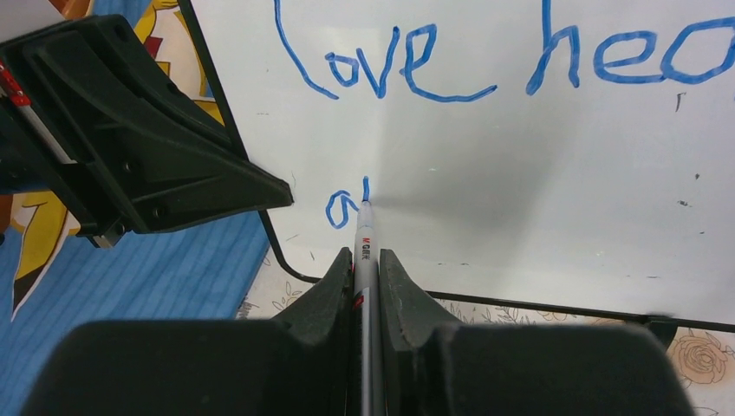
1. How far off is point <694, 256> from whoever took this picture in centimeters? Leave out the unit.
17.0
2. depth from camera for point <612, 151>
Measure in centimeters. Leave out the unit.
14.9
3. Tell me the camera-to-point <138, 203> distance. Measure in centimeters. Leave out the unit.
19.2
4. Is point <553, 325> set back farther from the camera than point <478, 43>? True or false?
False.
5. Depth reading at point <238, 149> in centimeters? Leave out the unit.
19.5
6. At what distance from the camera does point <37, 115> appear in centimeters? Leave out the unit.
15.5
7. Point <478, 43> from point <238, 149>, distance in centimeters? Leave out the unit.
12.6
